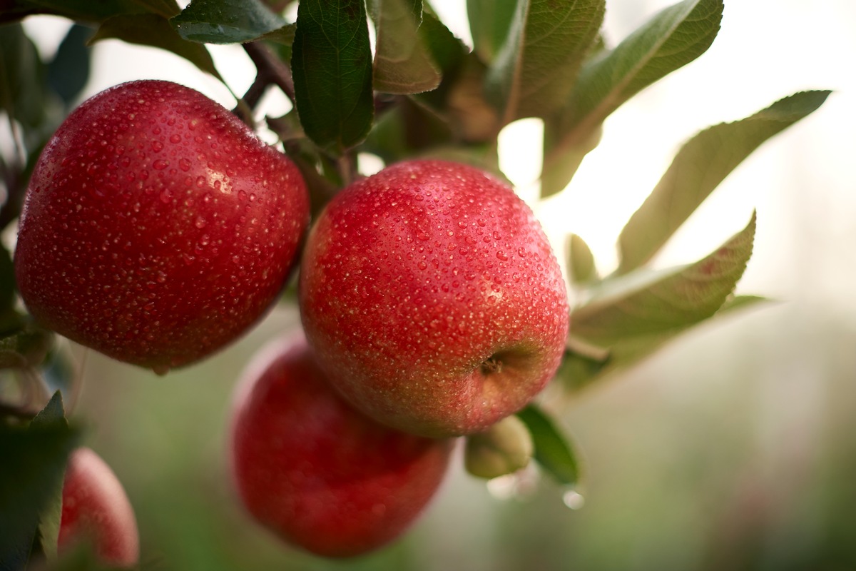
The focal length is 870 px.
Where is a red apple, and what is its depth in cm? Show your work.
Location: (155, 227)
Opposite edges: (25, 299), (284, 158)
Span in the image = √((284 − 25)² + (299 − 158)²) = 295 px
Actual span ≈ 7.0 cm
Depth = focal length × actual span ÷ span in the image = 870 × 7.0 ÷ 295 = 20.6 cm
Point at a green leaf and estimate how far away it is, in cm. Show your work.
Location: (703, 175)
Opposite edges: (618, 269), (827, 91)
Span in the image = √((827 − 618)² + (269 − 91)²) = 275 px
Actual span ≈ 8.1 cm
Depth = focal length × actual span ÷ span in the image = 870 × 8.1 ÷ 275 = 25.6 cm
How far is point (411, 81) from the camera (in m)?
0.216
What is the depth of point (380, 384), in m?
0.210
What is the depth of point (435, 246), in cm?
20.7
